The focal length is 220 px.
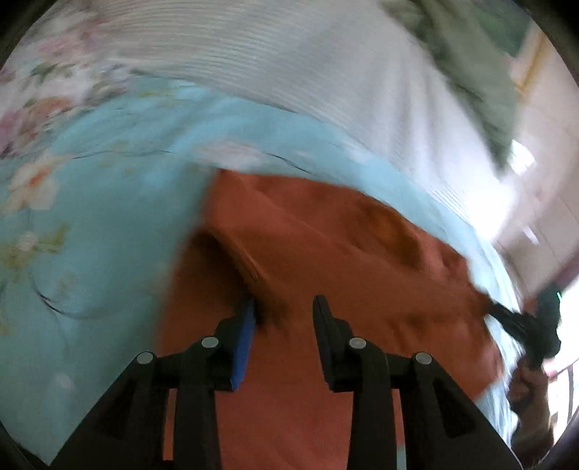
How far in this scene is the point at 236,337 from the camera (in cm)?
8.1

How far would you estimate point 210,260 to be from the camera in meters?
0.15

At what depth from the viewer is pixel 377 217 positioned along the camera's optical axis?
0.861 ft

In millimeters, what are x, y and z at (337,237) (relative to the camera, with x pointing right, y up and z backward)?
(53, 5, -223)

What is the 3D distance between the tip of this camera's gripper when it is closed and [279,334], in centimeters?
2.8

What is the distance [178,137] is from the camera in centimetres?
20.7

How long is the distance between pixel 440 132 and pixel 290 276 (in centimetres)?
47.9

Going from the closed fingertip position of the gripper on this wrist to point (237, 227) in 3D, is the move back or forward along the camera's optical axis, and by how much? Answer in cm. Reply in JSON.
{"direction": "forward", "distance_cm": 3.9}

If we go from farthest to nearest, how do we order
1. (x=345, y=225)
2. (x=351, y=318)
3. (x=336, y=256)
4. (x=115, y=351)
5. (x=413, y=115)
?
(x=413, y=115) > (x=345, y=225) > (x=336, y=256) > (x=351, y=318) > (x=115, y=351)

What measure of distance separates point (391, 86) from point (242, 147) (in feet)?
1.00

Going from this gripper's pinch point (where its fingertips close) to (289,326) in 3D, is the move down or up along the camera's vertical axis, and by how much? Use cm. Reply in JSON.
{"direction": "down", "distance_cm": 2.2}

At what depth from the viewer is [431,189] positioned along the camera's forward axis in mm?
472

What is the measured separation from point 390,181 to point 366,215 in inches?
6.80

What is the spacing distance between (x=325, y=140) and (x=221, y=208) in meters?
0.24

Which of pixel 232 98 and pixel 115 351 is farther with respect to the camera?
pixel 232 98

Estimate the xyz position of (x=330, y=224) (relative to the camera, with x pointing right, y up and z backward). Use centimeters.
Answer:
(4.7, 1.9, -22.9)

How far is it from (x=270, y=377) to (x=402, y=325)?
0.15m

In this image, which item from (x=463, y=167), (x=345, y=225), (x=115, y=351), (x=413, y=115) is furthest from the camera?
(x=463, y=167)

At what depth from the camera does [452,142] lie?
1.258 feet

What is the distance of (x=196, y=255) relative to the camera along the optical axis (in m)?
0.15

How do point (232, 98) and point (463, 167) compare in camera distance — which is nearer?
point (232, 98)

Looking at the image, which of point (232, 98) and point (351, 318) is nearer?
point (351, 318)

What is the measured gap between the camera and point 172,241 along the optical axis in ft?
0.49

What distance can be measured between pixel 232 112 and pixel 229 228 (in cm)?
20.6

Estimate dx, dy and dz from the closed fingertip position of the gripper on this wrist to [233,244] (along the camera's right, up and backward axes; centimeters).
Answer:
(-3.6, 3.3, -2.4)

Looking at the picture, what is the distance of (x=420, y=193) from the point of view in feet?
1.37

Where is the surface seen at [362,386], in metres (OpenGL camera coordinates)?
(0.024, -0.044, -0.056)
